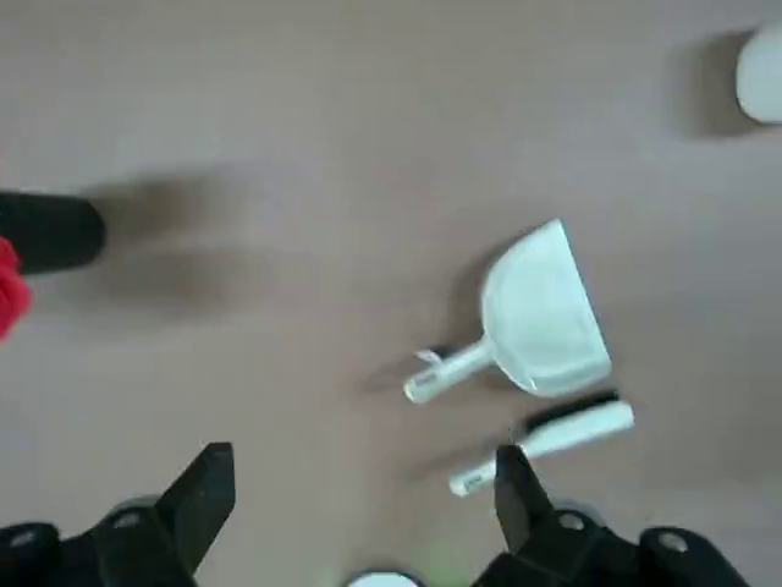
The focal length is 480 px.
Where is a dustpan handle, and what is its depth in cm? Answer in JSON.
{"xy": [428, 384], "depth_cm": 64.8}
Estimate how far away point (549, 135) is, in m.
0.640
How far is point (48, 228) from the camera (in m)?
0.516
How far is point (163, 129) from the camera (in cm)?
61.1
